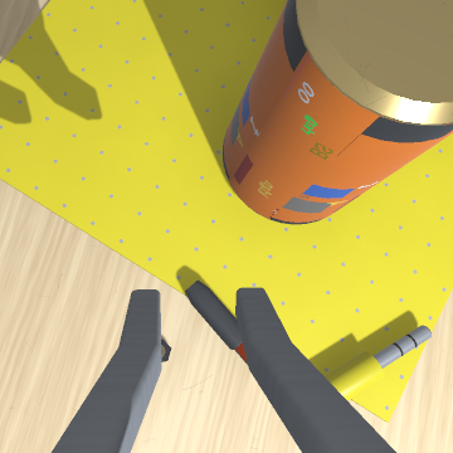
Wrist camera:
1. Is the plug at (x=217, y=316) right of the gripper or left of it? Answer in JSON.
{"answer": "right"}
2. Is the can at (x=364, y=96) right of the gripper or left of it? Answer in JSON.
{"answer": "right"}
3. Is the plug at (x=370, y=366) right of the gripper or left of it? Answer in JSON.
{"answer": "right"}
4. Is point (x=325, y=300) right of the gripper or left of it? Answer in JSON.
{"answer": "right"}
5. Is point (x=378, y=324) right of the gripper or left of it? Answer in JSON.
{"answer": "right"}
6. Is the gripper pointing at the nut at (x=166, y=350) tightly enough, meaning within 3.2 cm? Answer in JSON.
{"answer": false}
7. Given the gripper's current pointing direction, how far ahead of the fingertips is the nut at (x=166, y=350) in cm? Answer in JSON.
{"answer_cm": 6.7}
